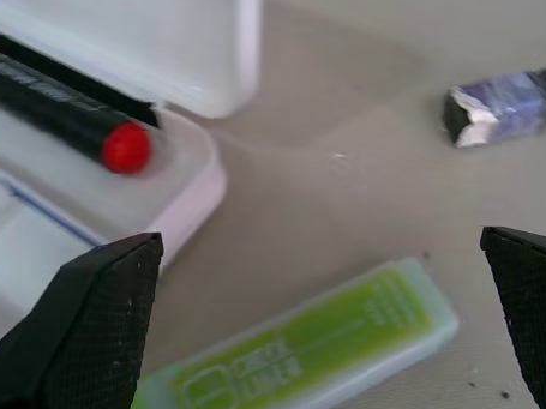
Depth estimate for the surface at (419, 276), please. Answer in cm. 12.0 cm
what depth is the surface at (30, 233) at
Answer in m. 0.149 m
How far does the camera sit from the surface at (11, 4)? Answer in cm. 19.2 cm
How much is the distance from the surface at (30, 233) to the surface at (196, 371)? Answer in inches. 3.0 in
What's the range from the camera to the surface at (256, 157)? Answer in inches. 6.4 in
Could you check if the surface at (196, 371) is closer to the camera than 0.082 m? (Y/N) N
